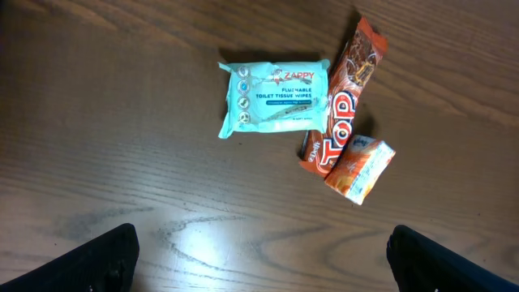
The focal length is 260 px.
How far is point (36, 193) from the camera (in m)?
0.270
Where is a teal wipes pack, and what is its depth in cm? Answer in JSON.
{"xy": [278, 90], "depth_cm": 27.4}
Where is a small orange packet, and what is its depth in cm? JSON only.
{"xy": [368, 154], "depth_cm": 28.5}
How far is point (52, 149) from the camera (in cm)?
26.6
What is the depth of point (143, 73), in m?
0.272
